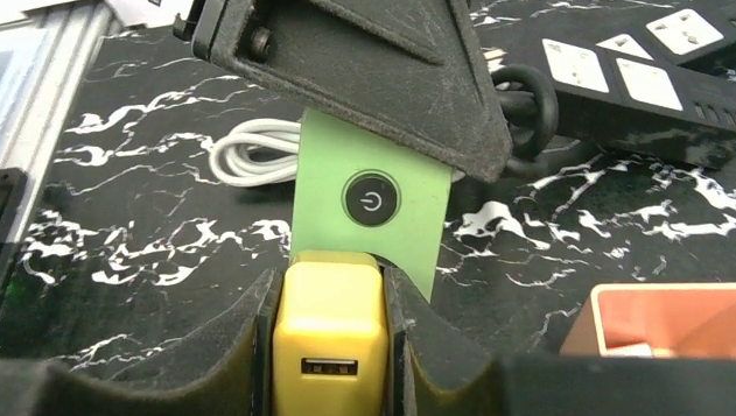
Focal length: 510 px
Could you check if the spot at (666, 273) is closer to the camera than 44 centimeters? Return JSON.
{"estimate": true}
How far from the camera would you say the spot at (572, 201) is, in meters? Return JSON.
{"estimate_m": 0.329}
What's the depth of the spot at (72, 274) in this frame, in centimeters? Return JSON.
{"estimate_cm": 36.8}
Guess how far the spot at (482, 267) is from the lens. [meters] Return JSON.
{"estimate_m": 0.316}
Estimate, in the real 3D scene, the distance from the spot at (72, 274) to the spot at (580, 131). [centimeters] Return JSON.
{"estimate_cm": 35.5}
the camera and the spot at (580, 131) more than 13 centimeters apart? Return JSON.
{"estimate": true}
